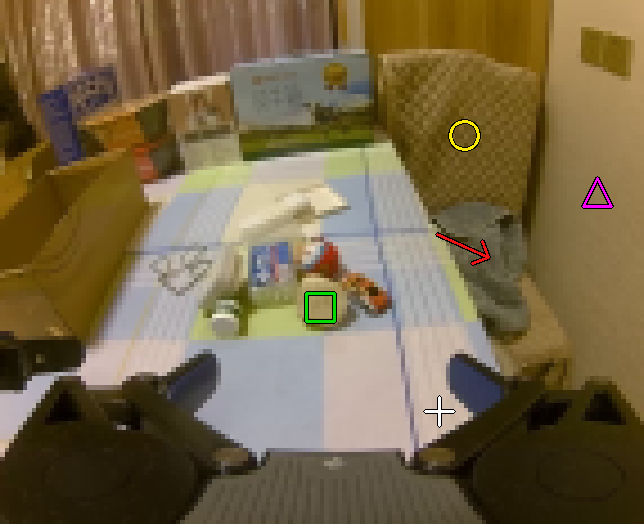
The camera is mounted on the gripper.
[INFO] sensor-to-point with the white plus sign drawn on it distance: 27.1 cm.
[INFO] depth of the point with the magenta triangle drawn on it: 60.7 cm.
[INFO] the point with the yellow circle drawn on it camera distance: 77.0 cm.
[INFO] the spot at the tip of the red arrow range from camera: 76.5 cm.
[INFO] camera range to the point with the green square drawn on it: 34.5 cm.
